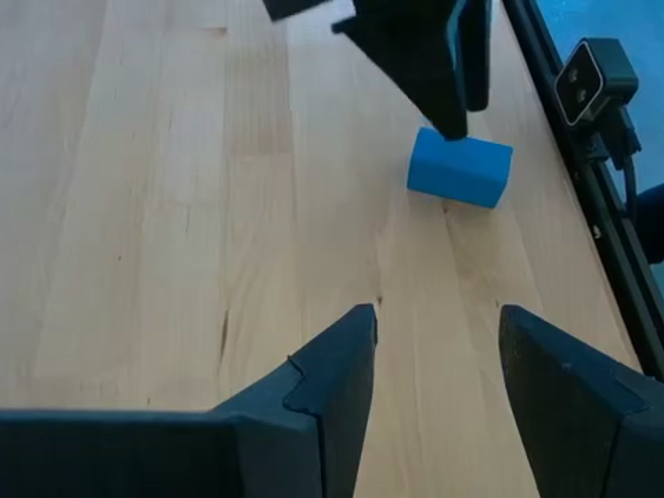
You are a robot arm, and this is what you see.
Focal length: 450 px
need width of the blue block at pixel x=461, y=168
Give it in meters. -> Something like 0.039 m.
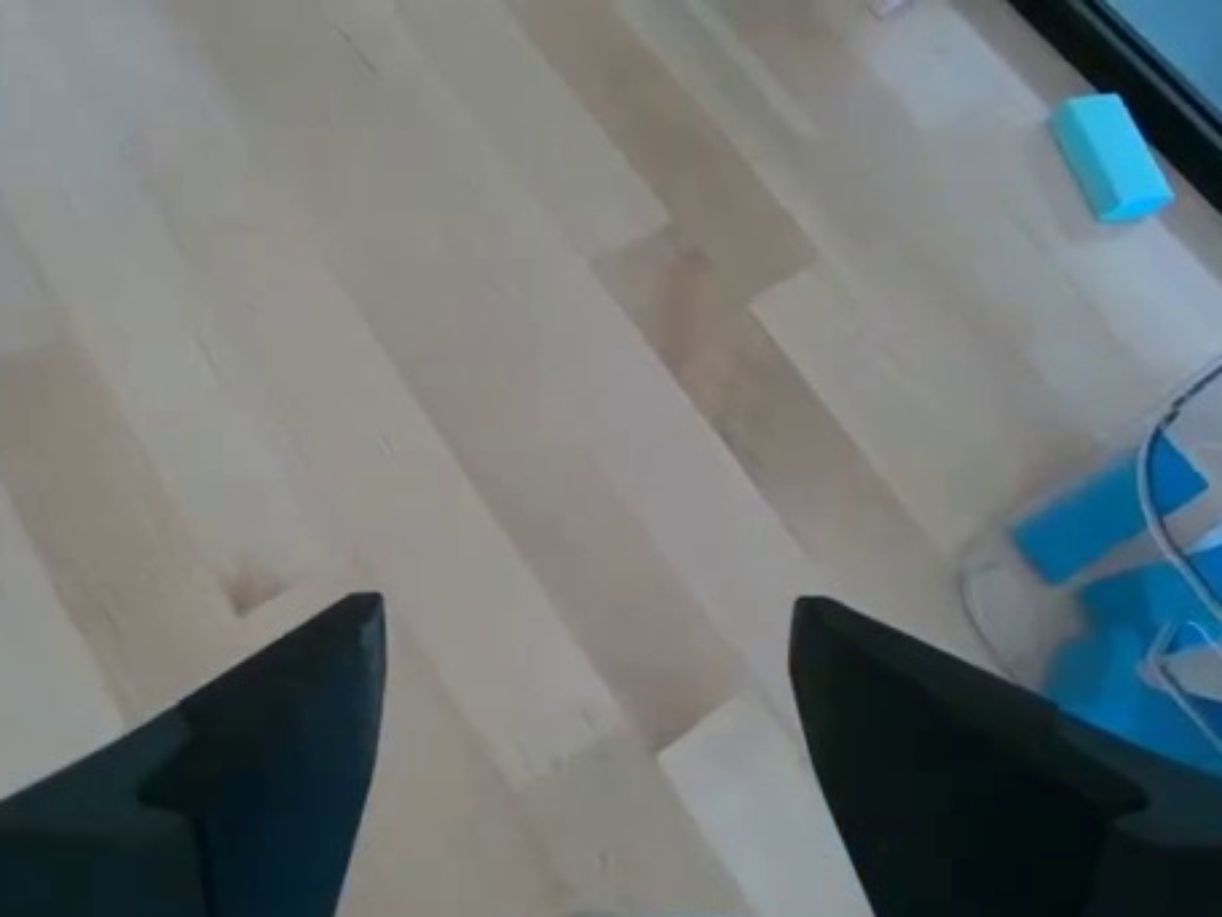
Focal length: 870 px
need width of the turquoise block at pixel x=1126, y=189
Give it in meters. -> Something like 0.032 m.
